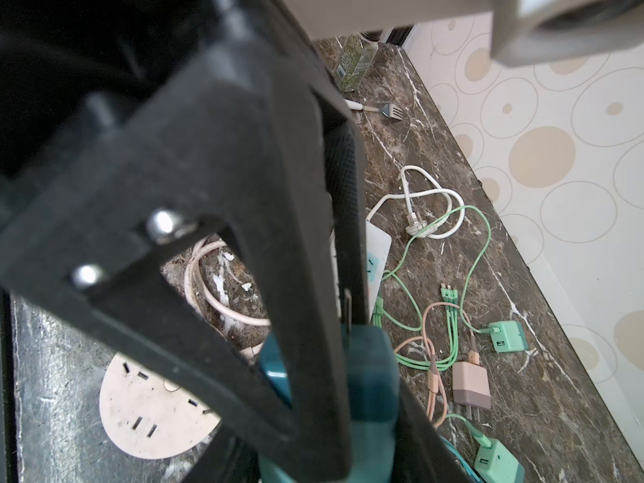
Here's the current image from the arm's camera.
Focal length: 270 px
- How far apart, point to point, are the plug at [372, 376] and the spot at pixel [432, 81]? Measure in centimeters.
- About 74.8 cm, straight-line.
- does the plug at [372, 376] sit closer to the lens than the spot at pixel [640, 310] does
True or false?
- true
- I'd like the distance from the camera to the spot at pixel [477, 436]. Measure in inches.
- 13.1 in from the camera.
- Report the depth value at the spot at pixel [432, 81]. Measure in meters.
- Estimated at 0.652 m.
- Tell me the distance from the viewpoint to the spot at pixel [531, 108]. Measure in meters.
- The spot at pixel [531, 108] sits about 0.499 m away.
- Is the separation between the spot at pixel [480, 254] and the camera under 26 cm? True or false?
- false
